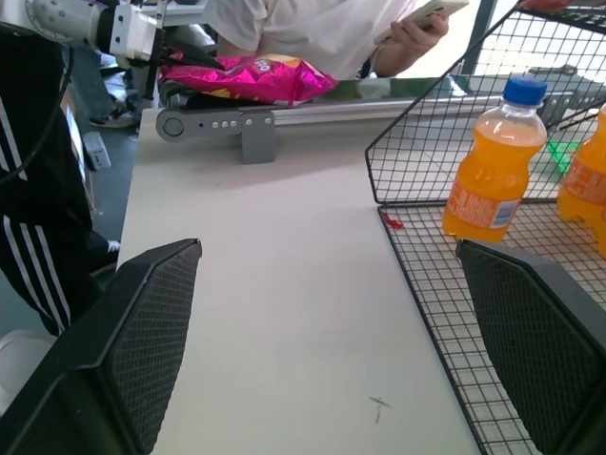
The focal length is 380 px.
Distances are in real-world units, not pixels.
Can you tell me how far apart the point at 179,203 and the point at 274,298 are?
0.178 meters

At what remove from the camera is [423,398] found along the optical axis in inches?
10.09

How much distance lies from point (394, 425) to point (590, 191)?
0.321 meters

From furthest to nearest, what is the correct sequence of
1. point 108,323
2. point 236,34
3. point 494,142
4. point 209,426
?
1. point 236,34
2. point 494,142
3. point 209,426
4. point 108,323

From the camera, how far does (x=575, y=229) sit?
0.406 meters

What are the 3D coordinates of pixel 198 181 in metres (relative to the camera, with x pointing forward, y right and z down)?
(0.461, -0.127, -0.056)

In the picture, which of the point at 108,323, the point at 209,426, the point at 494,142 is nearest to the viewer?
the point at 108,323

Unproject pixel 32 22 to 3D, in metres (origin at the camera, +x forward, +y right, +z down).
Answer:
(0.411, -0.301, -0.228)

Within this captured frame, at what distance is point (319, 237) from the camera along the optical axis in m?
0.383

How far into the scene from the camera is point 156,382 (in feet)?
0.230

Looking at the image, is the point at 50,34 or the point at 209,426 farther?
the point at 50,34

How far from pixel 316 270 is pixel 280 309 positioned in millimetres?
55

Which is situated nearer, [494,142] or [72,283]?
[494,142]

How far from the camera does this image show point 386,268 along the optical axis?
1.151ft

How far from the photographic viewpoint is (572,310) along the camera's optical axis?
6.3 centimetres

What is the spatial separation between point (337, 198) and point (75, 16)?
1.168 feet

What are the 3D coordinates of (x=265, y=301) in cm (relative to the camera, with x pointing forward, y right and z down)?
(31.6, -3.1, 6.2)

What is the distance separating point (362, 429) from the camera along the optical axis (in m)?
0.238

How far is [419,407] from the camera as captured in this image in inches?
9.87

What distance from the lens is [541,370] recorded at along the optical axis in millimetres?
69

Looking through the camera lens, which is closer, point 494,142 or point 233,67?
point 494,142
